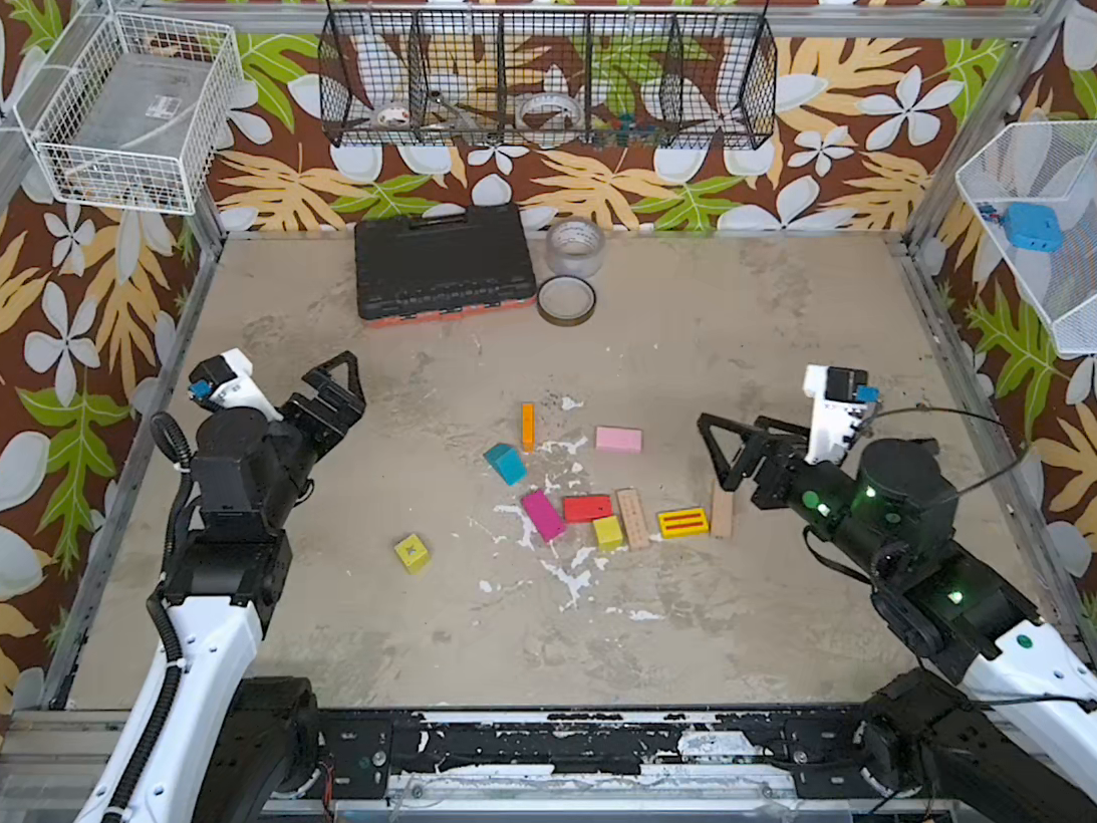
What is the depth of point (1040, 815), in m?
0.55
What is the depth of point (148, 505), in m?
0.94
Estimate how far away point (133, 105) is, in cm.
88.0
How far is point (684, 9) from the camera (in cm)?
93.7
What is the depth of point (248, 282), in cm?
117.4
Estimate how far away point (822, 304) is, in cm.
114.5
